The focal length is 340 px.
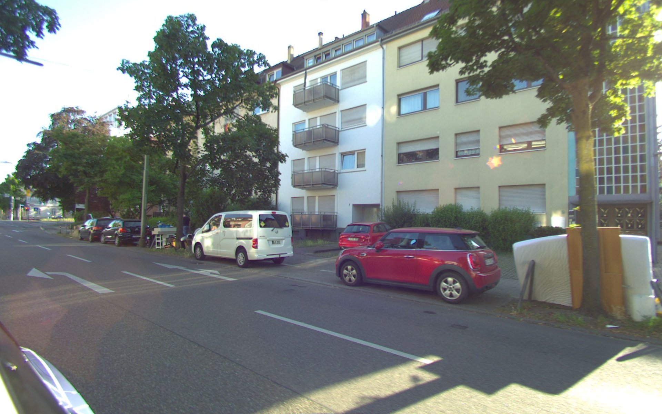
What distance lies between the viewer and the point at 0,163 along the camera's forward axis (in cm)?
4316

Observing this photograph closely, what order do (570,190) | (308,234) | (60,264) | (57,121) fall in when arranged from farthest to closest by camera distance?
(57,121), (308,234), (570,190), (60,264)

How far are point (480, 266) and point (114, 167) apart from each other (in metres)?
26.0

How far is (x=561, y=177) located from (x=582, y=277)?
1036cm

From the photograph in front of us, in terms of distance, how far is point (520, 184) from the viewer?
51.1 ft

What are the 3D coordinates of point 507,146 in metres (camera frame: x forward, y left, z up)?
(16.38, -8.64, 2.77)

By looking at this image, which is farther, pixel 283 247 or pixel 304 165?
pixel 304 165

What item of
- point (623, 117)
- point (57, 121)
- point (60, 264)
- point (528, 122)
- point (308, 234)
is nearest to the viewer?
point (623, 117)

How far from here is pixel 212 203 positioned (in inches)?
787

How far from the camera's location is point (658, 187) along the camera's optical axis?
1258 cm

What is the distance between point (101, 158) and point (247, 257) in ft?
69.5

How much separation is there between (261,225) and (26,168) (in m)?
52.0

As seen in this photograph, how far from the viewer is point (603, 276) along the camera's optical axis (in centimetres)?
564

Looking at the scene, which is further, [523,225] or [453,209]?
[453,209]

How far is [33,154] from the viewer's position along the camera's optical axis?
46243mm

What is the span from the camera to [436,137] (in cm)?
1846

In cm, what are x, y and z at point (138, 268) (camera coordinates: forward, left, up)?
(1061, 578, -186)

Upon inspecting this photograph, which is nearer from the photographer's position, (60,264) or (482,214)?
(60,264)

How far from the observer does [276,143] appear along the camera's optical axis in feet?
44.6

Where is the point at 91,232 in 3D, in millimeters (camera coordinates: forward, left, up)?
(21210, 14434, -1592)

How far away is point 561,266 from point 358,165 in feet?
53.9

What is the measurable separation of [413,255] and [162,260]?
32.7 feet

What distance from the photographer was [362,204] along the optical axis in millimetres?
21400
